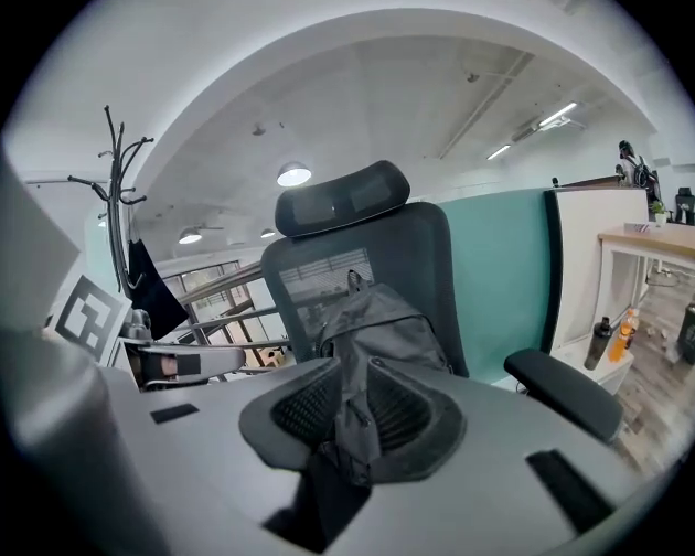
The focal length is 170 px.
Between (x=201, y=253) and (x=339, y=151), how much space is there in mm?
4784

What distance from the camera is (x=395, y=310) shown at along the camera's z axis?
28.9 centimetres

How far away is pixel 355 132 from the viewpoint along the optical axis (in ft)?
9.620

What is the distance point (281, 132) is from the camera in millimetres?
2380

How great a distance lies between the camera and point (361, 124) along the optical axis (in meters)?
2.696

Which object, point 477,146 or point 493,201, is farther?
point 477,146

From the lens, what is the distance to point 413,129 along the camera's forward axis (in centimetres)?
301.3

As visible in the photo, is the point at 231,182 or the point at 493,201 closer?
the point at 493,201

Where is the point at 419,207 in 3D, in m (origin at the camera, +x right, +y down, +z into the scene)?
(0.188, -0.184, 0.396)

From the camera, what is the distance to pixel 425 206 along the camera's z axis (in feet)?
1.287

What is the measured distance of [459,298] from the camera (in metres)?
0.446

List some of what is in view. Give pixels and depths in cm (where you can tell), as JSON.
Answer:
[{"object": "coat rack", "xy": [114, 162]}, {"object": "backpack", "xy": [384, 318], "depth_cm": 29.4}, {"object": "dark garment", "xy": [152, 289]}]

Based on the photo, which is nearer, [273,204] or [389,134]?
[389,134]

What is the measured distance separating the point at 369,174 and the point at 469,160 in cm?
633.0

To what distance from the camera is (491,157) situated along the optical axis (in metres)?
3.679

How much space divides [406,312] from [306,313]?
0.844 feet

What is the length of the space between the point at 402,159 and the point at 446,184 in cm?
177.9

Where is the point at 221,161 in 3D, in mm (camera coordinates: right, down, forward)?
(-2439, -2215, 2388)
